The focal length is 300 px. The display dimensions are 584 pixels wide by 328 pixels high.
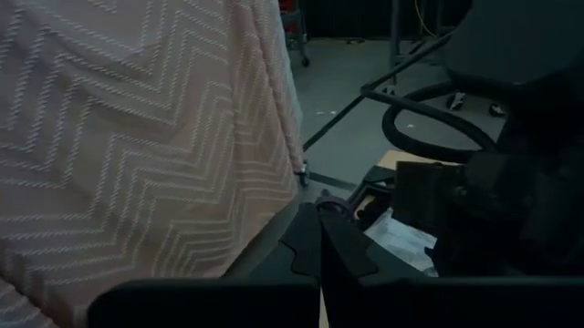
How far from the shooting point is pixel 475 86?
14.6 centimetres

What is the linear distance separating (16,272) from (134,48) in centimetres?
60.2

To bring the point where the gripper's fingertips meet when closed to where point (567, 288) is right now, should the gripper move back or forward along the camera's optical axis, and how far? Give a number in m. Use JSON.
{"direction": "back", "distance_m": 0.074}

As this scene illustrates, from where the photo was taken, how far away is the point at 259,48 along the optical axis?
3.457 feet

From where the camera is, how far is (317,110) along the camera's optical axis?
9.000ft

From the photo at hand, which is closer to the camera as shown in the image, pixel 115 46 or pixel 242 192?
pixel 115 46

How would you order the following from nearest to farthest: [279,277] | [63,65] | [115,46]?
[279,277] < [63,65] < [115,46]

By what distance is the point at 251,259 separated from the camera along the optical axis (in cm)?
132.5

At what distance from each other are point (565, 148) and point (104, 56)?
2.833ft

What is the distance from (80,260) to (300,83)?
118.40 inches

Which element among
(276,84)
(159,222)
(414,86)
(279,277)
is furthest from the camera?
(414,86)

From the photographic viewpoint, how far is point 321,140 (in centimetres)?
233.3

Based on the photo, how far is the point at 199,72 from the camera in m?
0.95

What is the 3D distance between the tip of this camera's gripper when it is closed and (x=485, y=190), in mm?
80

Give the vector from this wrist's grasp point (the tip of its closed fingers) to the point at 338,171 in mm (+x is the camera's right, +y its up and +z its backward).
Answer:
(288, -15, -1848)

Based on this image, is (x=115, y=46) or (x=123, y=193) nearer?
(x=115, y=46)

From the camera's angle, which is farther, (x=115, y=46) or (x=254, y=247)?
(x=254, y=247)

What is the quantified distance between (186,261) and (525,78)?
1.13 metres

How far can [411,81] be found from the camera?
2.89m

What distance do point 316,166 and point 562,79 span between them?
1.92 metres

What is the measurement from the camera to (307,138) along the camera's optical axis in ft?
7.70

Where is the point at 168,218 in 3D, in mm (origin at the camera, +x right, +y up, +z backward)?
(-411, -169, -964)

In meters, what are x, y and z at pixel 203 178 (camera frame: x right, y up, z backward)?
(-0.317, -0.041, -1.042)

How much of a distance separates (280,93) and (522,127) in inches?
42.04

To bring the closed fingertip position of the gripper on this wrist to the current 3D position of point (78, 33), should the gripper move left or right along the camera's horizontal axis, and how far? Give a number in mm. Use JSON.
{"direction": "left", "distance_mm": 500}

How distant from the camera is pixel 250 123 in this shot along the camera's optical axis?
114.9 centimetres

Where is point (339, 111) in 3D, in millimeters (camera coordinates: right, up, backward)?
(413, 494, -2650)
